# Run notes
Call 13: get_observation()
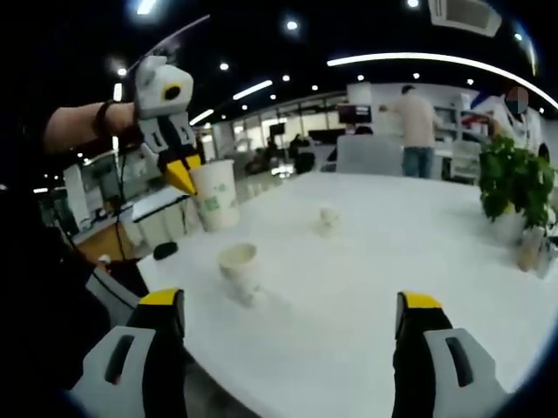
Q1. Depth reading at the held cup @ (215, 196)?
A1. 0.210 m

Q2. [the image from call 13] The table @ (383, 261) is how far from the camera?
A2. 0.364 m

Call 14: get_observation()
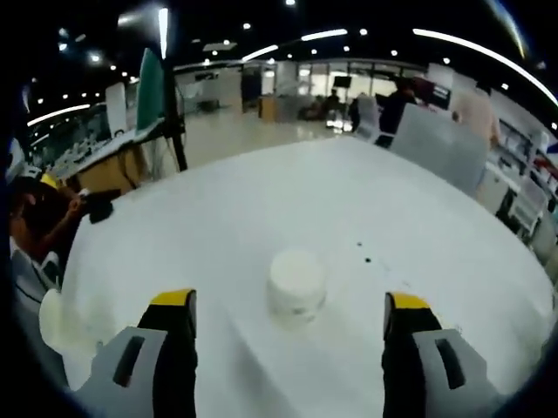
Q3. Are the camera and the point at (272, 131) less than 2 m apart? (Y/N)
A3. N

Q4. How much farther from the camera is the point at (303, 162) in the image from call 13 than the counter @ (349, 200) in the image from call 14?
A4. 4.327 m

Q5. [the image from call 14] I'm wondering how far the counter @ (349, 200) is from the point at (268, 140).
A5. 3.402 m

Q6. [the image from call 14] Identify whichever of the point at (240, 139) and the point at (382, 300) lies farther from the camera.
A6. the point at (240, 139)

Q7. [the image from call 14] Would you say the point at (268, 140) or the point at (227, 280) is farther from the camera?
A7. the point at (268, 140)

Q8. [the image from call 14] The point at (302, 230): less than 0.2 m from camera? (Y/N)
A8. N

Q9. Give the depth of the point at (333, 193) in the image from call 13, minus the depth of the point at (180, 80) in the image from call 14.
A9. -3.098 m

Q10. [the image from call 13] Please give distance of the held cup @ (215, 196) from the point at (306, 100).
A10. 6.120 m

